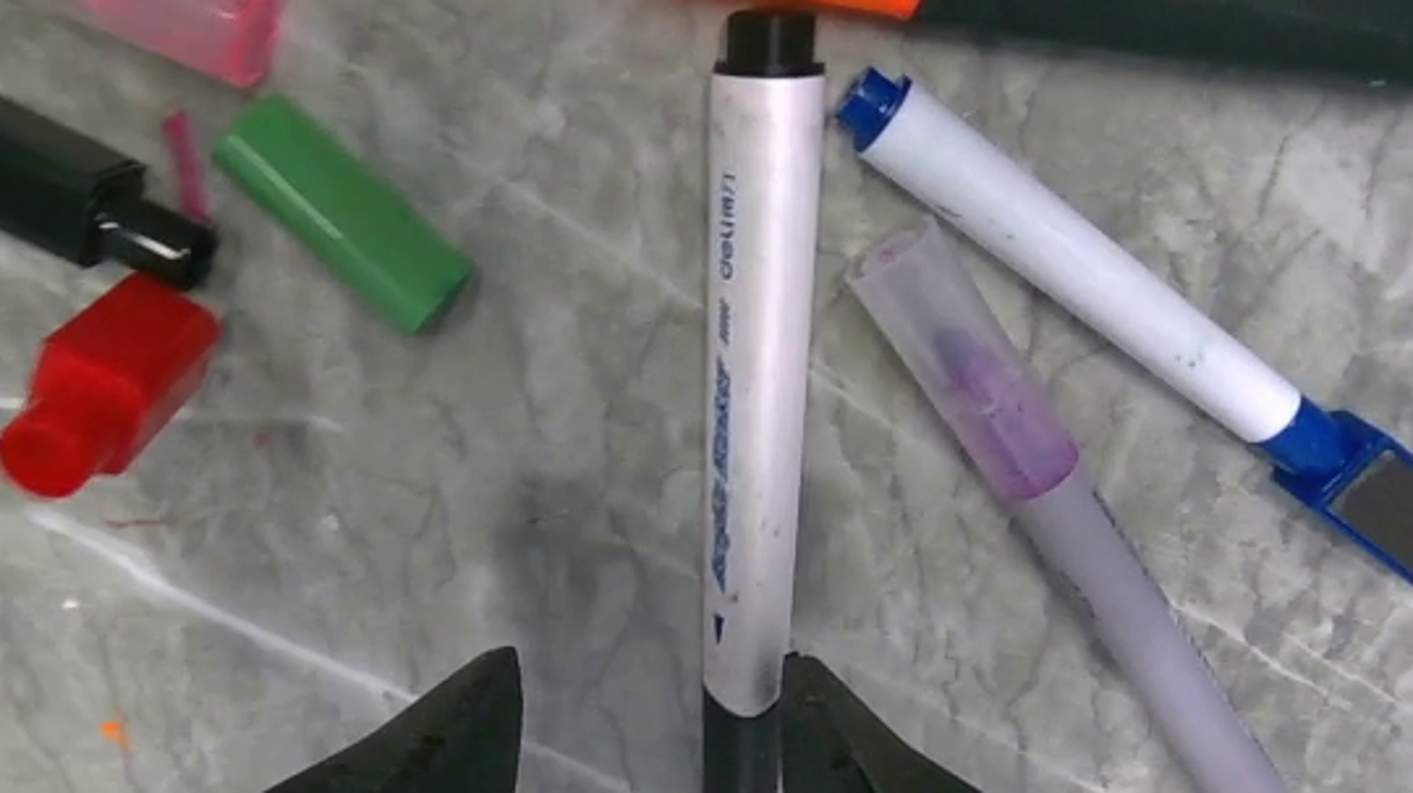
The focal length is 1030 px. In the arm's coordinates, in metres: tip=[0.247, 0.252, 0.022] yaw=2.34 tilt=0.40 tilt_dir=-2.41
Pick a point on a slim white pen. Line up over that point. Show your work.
Slim white pen: pixel (770, 82)
Going straight down, the gripper lands at: (646, 635)
Error right in the picture ≈ 0.015 m
Error up in the picture ≈ 0.079 m
Picture right, in the arm's axes = (cos(yaw), sin(yaw)) = (cos(2.34), sin(2.34)) = (-0.696, 0.718)
Picture up, in the arm's axes = (-sin(yaw), cos(yaw)) = (-0.718, -0.696)
Move = error right × picture right + error up × picture up = 0.015 × (-0.696, 0.718) + 0.079 × (-0.718, -0.696) = (-0.067, -0.044) m
Goal = tip + move = (0.247, 0.252) + (-0.067, -0.044) = (0.180, 0.208) m
Distance to move = √((-0.067)² + (-0.044)²) = 0.080 m
Lined up before moving (within 0.02 m)? 0.080 ≥ 0.02, so no
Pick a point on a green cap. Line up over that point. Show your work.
Green cap: pixel (344, 213)
Going straight down, the gripper lands at: (646, 635)
Error right in the picture ≈ -0.035 m
Error up in the picture ≈ 0.064 m
Picture right, in the arm's axes = (cos(yaw), sin(yaw)) = (cos(2.34), sin(2.34)) = (-0.696, 0.718)
Picture up, in the arm's axes = (-sin(yaw), cos(yaw)) = (-0.718, -0.696)
Move = error right × picture right + error up × picture up = -0.035 × (-0.696, 0.718) + 0.064 × (-0.718, -0.696) = (-0.022, -0.070) m
Goal = tip + move = (0.247, 0.252) + (-0.022, -0.070) = (0.225, 0.182) m
Distance to move = √((-0.022)² + (-0.070)²) = 0.073 m
Lined up before moving (within 0.02 m)? 0.073 ≥ 0.02, so no
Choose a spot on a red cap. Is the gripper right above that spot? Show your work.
Red cap: pixel (124, 365)
Going straight down, the gripper lands at: (646, 635)
Error right in the picture ≈ -0.055 m
Error up in the picture ≈ 0.051 m
Picture right, in the arm's axes = (cos(yaw), sin(yaw)) = (cos(2.34), sin(2.34)) = (-0.696, 0.718)
Picture up, in the arm's axes = (-sin(yaw), cos(yaw)) = (-0.718, -0.696)
Move = error right × picture right + error up × picture up = -0.055 × (-0.696, 0.718) + 0.051 × (-0.718, -0.696) = (0.002, -0.075) m
Goal = tip + move = (0.247, 0.252) + (0.002, -0.075) = (0.249, 0.177) m
Distance to move = √(0.002² + (-0.075)²) = 0.075 m
Lined up (within 0.02 m)? 0.075 ≥ 0.02, so no
